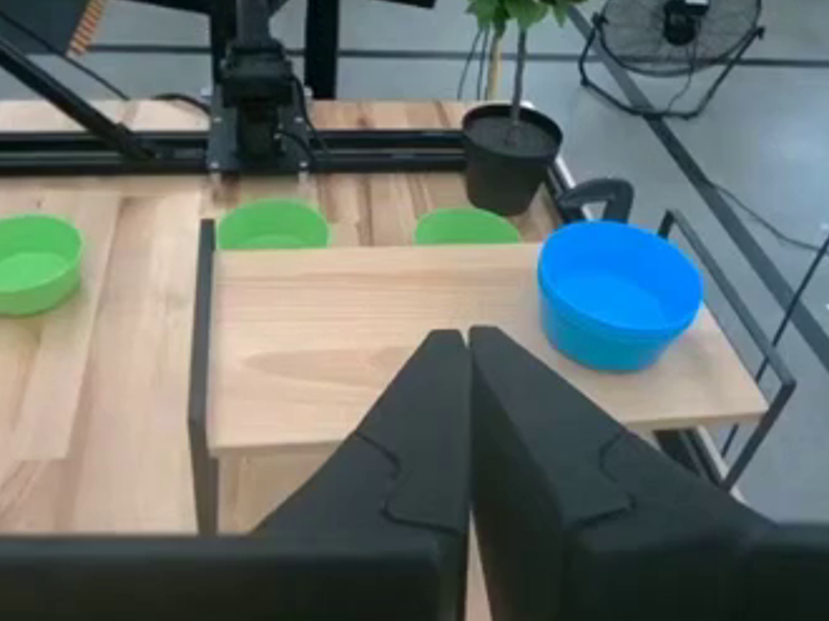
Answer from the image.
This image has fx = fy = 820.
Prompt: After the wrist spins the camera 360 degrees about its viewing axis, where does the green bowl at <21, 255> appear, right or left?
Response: Left

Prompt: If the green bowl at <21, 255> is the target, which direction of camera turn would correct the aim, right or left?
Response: Left

